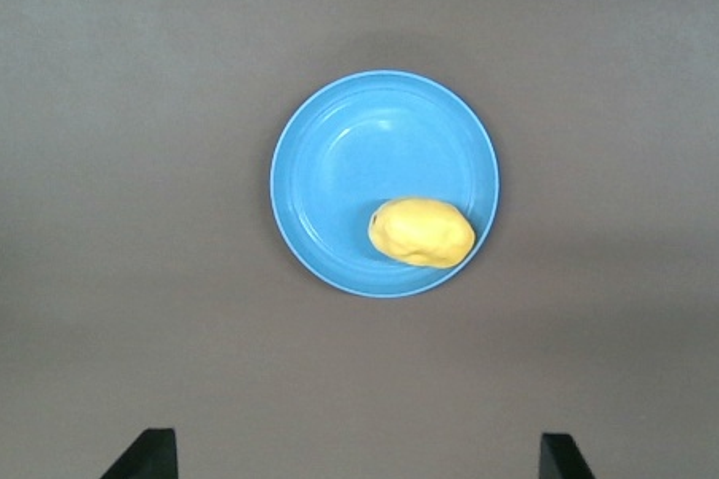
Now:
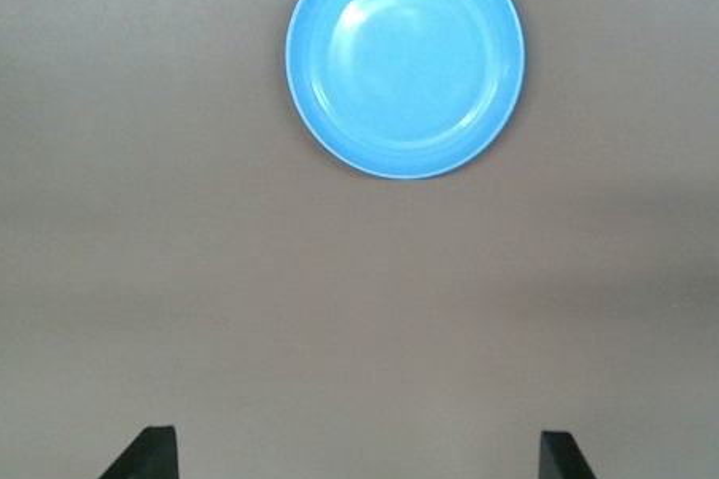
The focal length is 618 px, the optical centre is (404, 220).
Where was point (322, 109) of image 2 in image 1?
[303, 229]
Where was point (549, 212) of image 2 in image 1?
[522, 329]
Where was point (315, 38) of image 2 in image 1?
[299, 163]
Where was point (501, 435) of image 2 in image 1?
out of view
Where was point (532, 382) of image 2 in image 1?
out of view
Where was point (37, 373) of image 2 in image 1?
out of view
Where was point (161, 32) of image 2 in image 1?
[147, 151]
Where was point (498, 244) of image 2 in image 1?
[473, 359]
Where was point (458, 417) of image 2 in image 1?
out of view
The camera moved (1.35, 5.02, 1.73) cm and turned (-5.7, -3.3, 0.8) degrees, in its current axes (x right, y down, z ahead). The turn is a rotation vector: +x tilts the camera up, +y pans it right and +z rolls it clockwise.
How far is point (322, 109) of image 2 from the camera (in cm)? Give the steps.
Same point in image 1: (303, 229)
Lens distortion: small
Corrected for the turn = (303, 229) rotated by (5.7, 3.3, -0.8) degrees = (339, 169)
Disparity in y = 169 − 109 = 60 px
Pixels from centre = 169 − 220 = -51 px
Depth = (focal length × move down − pixels from centre × move ahead) ÷ disparity = (618 × 5.02 − (-51) × 1.73) ÷ 60 = (3102.36 − (-88.23)) ÷ 60 = 3190.59 ÷ 60 = 53.2 cm
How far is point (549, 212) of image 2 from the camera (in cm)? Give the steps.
Same point in image 1: (522, 329)
Lens distortion: small
Corrected for the turn = (522, 329) rotated by (5.7, 3.3, -0.8) degrees = (559, 266)
Disparity in y = 266 − 212 = 54 px
Pixels from centre = 266 − 220 = 46 px
Depth = (focal length × move down − pixels from centre × move ahead) ÷ disparity = (618 × 5.02 − 46 × 1.73) ÷ 54 = (3102.36 − 79.58) ÷ 54 = 3022.78 ÷ 54 = 56.0 cm
